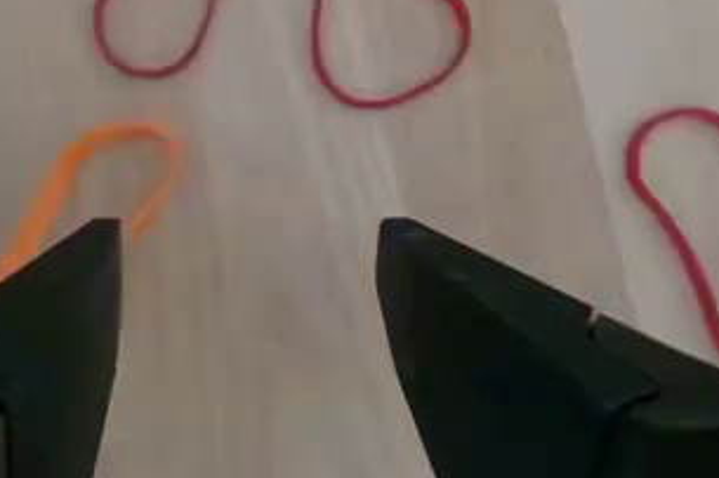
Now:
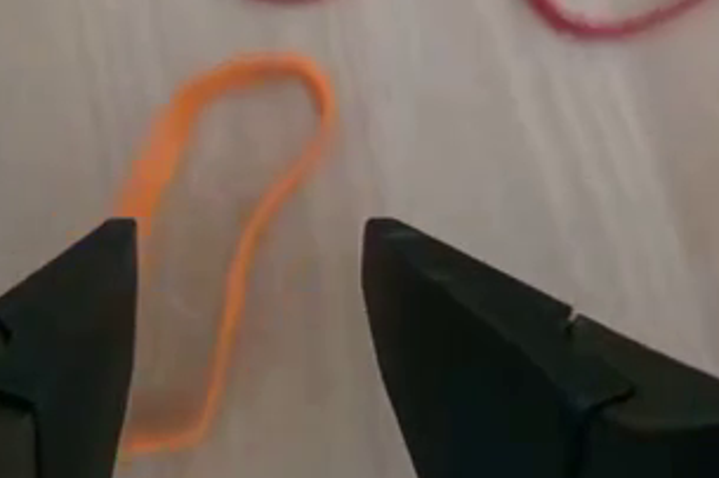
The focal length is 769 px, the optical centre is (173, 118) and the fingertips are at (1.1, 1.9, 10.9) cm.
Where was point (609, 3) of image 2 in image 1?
[376, 84]
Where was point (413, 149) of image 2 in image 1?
[236, 194]
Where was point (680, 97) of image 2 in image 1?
[420, 153]
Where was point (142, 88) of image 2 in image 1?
[39, 145]
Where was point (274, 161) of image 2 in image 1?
[134, 202]
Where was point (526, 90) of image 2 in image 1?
[317, 148]
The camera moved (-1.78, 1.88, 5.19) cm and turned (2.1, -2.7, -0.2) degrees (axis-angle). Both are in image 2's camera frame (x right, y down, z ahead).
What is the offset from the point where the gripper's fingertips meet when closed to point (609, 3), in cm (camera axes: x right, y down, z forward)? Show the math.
In image 1: (376, 84)
Lens distortion: small
With the camera's turn undone = (376, 84) rotated by (-2.1, 2.7, 0.2) degrees = (415, 113)
Disparity in x = 415 − 609 = -194 px
Pixels from centre = 415 − 173 = 242 px
Depth = (focal length × move right − pixels from centre × move ahead) / disparity = (769 × (-1.78) − 242 × 5.19) / (-194) = (-1368.82 − 1255.98) / (-194) = -2624.8 / (-194) = 13.5 cm
Right of the camera = (x − centre x) × depth / focal length = (609 − 173) × 13.5 / 769 = 7.7 cm
Down from the camera = (y − centre y) × depth / focal length = (3 − 118) × 13.5 / 769 = -2.0 cm
From the fingertips = (right, down, depth) − fingertips = (7.7, -2.0, 13.5) − (1.1, 1.9, 10.9) = (6.6, -3.9, 2.6) cm
Would closing now pinch that exact spot? no
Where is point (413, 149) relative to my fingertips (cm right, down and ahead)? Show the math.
In image 1: (236, 194)
Lens distortion: small
With the camera's turn undone = (236, 194) rotated by (-2.1, 2.7, 0.2) degrees = (273, 223)
Disparity in x = 273 − 413 = -140 px
Pixels from centre = 273 − 173 = 100 px
Depth = (focal length × move right − pixels from centre × move ahead) / disparity = (769 × (-1.78) − 100 × 5.19) / (-140) = (-1368.82 − 519) / (-140) = -1887.82 / (-140) = 13.5 cm
Right of the camera = (x − centre x) × depth / focal length = (413 − 173) × 13.5 / 769 = 4.2 cm
Down from the camera = (y − centre y) × depth / focal length = (149 − 118) × 13.5 / 769 = 0.5 cm
From the fingertips = (right, down, depth) − fingertips = (4.2, 0.5, 13.5) − (1.1, 1.9, 10.9) = (3.1, -1.4, 2.6) cm
Would closing now pinch that exact spot? no
